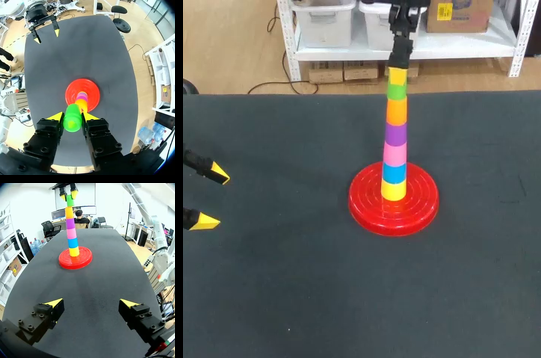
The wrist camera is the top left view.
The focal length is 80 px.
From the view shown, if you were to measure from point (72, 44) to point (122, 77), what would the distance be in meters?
0.33

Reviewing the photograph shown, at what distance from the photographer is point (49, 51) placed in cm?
38.2

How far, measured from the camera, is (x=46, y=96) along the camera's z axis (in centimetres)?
38.2

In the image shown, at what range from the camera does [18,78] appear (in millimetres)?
744

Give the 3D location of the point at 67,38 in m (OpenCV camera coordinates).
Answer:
(-0.109, -0.298, 0.383)

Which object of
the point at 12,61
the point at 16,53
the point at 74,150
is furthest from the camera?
the point at 16,53

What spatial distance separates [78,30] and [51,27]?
0.699 ft

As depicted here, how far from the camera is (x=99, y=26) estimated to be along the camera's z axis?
1.267 feet

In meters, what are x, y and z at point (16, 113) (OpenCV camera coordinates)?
(-0.519, 0.212, 0.373)

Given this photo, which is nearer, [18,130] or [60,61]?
[60,61]

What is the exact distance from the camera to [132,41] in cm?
114.2

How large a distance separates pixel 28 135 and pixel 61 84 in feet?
5.71

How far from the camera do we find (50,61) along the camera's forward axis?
1.255 ft

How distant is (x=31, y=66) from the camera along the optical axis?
380mm

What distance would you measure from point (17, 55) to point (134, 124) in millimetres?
2269

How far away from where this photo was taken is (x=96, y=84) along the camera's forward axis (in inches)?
15.21

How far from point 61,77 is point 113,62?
293 mm

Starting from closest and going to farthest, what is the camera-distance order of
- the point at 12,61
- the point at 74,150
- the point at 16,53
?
1. the point at 74,150
2. the point at 12,61
3. the point at 16,53

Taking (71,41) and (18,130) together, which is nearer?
(71,41)

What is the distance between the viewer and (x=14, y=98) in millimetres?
409

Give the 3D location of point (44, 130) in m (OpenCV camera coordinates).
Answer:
(-0.046, 0.049, 0.067)

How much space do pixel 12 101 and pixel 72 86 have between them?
1.705ft

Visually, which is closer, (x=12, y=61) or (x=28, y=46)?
(x=28, y=46)
